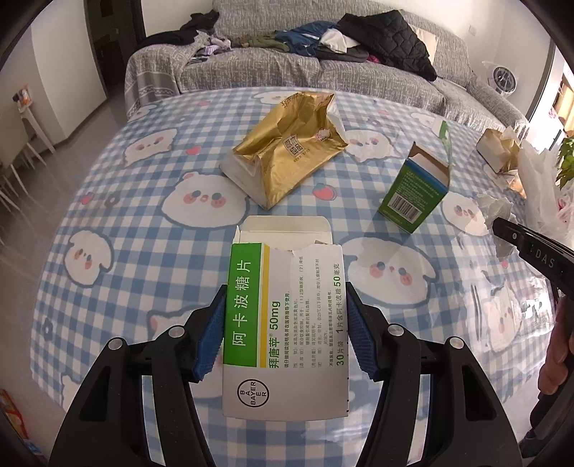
Of the white-and-green Bayer medicine box at 285,323 and the spot at 202,335, which one is farther from the camera? Reply in plain English. -> The more distant is the white-and-green Bayer medicine box at 285,323.
Which is closer to the camera if you compare the blue checked tablecloth at 118,230 and the spot at 445,323? Reply in plain English. -> It looks like the spot at 445,323 is nearer.
What's the distance from my viewpoint to the spot at 417,93 in cm? Reply in plain English. -> It's about 73.5 centimetres away.
What is the distance between the blue checked tablecloth at 118,230 and the white-and-green Bayer medicine box at 285,323, measured point to point in cm? Reply in plain English. -> They're about 22.3 centimetres apart.
